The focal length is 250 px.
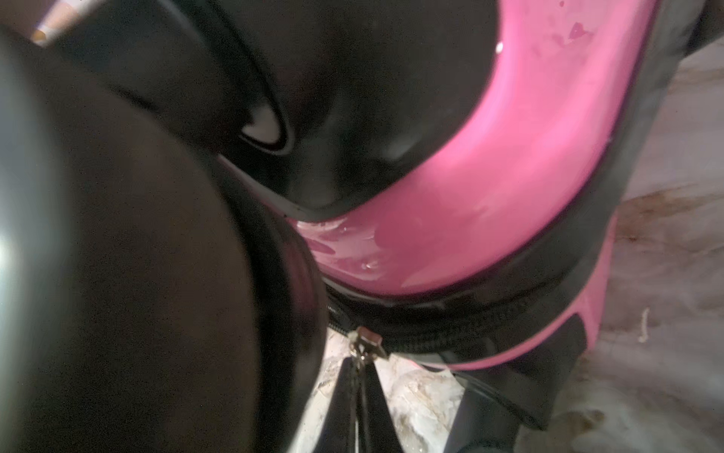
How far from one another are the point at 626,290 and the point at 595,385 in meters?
0.053

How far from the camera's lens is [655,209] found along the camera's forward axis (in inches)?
6.13

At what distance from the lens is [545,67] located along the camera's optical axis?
0.057m

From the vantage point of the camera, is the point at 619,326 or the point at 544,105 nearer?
the point at 544,105

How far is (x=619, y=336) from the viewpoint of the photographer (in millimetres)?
133

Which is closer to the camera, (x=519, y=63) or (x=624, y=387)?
(x=519, y=63)

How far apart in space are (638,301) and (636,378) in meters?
0.038

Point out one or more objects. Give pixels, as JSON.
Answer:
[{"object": "black zipper band", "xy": [451, 333]}]

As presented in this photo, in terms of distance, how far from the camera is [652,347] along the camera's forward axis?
0.405ft

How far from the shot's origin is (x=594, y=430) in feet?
0.392

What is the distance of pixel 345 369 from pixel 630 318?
0.156 meters

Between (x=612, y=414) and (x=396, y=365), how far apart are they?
123mm

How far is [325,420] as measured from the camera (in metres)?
0.067

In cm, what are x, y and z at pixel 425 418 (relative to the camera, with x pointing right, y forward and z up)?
(4.6, 16.7, -11.9)

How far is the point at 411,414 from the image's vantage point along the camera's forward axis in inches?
6.86

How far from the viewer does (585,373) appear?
133 millimetres

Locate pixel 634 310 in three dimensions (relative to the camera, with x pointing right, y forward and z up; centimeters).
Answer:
(14.8, 13.5, -4.2)

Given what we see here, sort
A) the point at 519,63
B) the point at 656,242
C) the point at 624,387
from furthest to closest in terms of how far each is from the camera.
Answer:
the point at 656,242
the point at 624,387
the point at 519,63
